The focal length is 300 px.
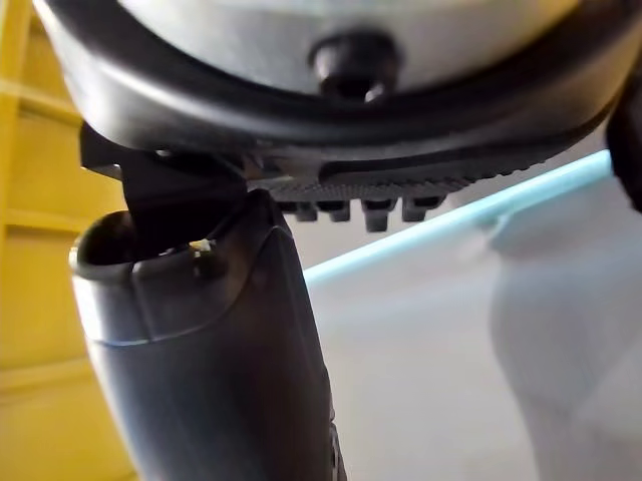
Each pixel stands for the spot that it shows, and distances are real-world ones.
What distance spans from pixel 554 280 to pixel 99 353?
0.611ft

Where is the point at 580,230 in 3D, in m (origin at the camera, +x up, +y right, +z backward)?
(0.007, 0.125, -0.150)

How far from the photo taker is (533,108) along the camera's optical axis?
55mm

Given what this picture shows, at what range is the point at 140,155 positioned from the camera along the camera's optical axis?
65mm

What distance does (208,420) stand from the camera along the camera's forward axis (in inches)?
2.43

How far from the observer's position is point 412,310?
186 millimetres

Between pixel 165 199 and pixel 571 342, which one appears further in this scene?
pixel 571 342

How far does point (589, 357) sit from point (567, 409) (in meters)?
0.03

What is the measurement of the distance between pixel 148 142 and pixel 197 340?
0.04 m

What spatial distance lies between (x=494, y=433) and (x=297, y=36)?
0.658ft

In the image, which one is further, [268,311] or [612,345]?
[612,345]

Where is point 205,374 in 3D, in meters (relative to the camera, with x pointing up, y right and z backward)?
(-0.026, -0.024, -0.061)

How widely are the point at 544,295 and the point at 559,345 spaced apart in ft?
0.08

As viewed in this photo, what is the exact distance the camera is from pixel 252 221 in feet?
0.22

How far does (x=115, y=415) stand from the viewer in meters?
0.07

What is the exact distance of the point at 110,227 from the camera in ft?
0.22

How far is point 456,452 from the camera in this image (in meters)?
0.17

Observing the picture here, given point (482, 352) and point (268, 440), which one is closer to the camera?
point (268, 440)

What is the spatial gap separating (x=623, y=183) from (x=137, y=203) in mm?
191

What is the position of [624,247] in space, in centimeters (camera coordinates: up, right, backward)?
(-0.1, 14.1, -14.3)

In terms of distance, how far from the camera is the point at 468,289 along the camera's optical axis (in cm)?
17.2
